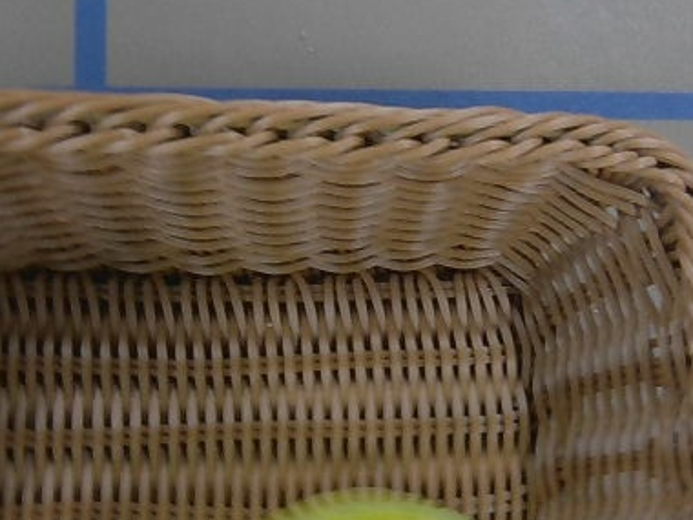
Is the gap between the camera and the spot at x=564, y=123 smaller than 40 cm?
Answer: yes
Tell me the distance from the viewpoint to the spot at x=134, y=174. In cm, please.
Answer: I'd say 22.5 cm.
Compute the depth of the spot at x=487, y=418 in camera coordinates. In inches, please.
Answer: About 10.8 in.
